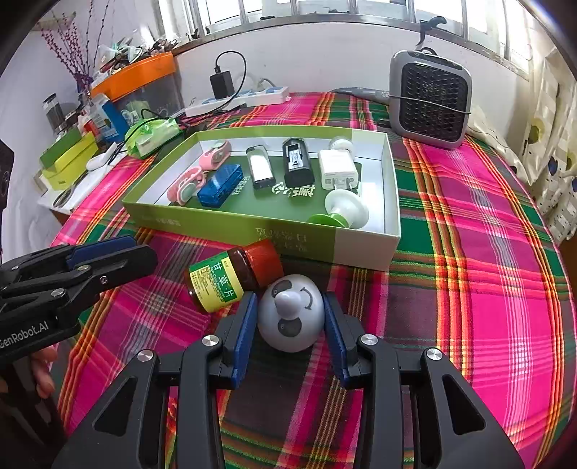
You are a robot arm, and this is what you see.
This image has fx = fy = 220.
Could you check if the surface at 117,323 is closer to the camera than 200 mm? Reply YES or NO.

YES

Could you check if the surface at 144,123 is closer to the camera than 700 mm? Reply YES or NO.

YES

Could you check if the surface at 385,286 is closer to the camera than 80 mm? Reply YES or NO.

NO

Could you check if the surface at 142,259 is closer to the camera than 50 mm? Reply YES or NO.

NO

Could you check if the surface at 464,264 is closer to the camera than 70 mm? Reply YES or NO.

NO

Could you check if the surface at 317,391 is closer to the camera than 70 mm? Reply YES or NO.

NO

